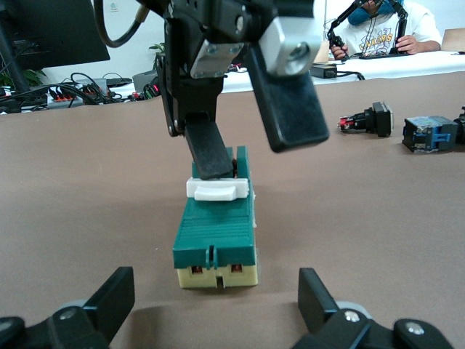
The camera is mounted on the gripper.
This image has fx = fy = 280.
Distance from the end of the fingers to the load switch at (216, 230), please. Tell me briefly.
The distance from the fingertips to the load switch at (216, 230) is 3.4 cm.
